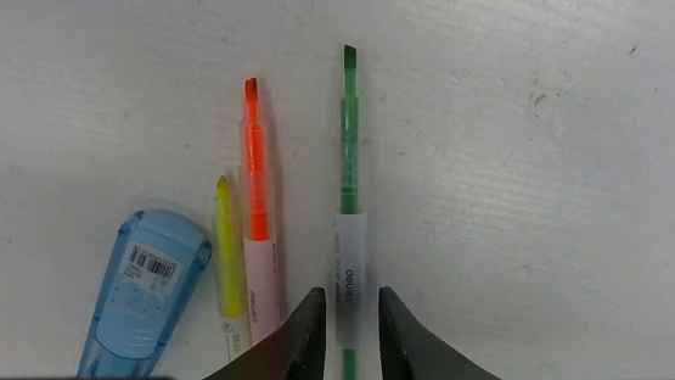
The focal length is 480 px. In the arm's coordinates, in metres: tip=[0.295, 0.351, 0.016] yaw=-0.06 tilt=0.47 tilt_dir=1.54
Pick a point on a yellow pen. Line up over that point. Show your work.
Yellow pen: pixel (230, 272)
Spot straight below the gripper: (353, 285)
Gap right in the picture ≈ -0.038 m
Gap up in the picture ≈ 0.006 m
Picture right, in the arm's axes = (cos(yaw), sin(yaw)) = (cos(-0.06), sin(-0.06)) = (0.998, -0.060)
Picture up, in the arm's axes = (-sin(yaw), cos(yaw)) = (0.060, 0.998)
Move = gap right × picture right + gap up × picture up = -0.038 × (0.998, -0.060) + 0.006 × (0.060, 0.998) = (-0.038, 0.008) m
Target = tip + move = (0.295, 0.351) + (-0.038, 0.008) = (0.257, 0.359) m
Length of the move = √((-0.038)² + 0.008²) = 0.039 m
Lined up before moving (within 0.02 m)? 0.039 ≥ 0.02, so no
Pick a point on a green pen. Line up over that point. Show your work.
Green pen: pixel (349, 223)
Spot straight below the gripper: (353, 285)
Gap right in the picture ≈ -0.001 m
Gap up in the picture ≈ 0.021 m
Picture right, in the arm's axes = (cos(yaw), sin(yaw)) = (cos(-0.06), sin(-0.06)) = (0.998, -0.060)
Picture up, in the arm's axes = (-sin(yaw), cos(yaw)) = (0.060, 0.998)
Move = gap right × picture right + gap up × picture up = -0.001 × (0.998, -0.060) + 0.021 × (0.060, 0.998) = (0.000, 0.021) m
Target = tip + move = (0.295, 0.351) + (0.000, 0.021) = (0.295, 0.372) m
Length of the move = √(0.000² + 0.021²) = 0.021 m
Lined up before moving (within 0.02 m)? 0.021 ≥ 0.02, so no
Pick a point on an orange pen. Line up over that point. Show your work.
Orange pen: pixel (259, 245)
Spot straight below the gripper: (353, 285)
Gap right in the picture ≈ -0.028 m
Gap up in the picture ≈ 0.014 m
Picture right, in the arm's axes = (cos(yaw), sin(yaw)) = (cos(-0.06), sin(-0.06)) = (0.998, -0.060)
Picture up, in the arm's axes = (-sin(yaw), cos(yaw)) = (0.060, 0.998)
Move = gap right × picture right + gap up × picture up = -0.028 × (0.998, -0.060) + 0.014 × (0.060, 0.998) = (-0.027, 0.016) m
Target = tip + move = (0.295, 0.351) + (-0.027, 0.016) = (0.268, 0.367) m
Length of the move = √((-0.027)² + 0.016²) = 0.031 m
Lined up before moving (within 0.02 m)? 0.031 ≥ 0.02, so no
